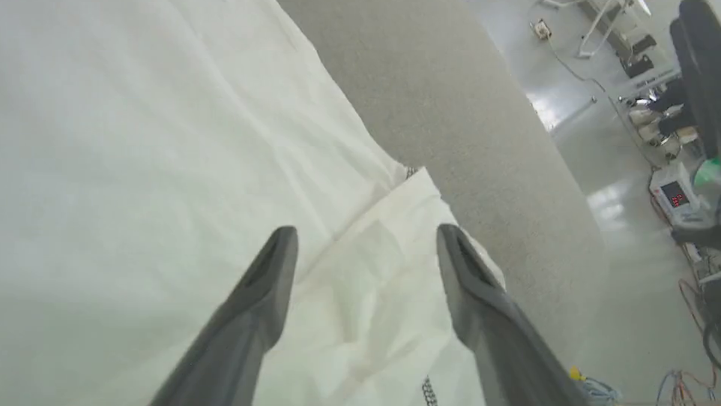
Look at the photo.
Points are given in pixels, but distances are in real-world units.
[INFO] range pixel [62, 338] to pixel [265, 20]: 22 cm
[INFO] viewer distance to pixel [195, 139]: 18 cm
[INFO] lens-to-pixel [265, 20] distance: 25 cm
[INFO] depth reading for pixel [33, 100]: 14 cm
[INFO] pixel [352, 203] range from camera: 22 cm
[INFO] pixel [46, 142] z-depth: 14 cm
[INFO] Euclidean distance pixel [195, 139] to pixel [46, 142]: 6 cm
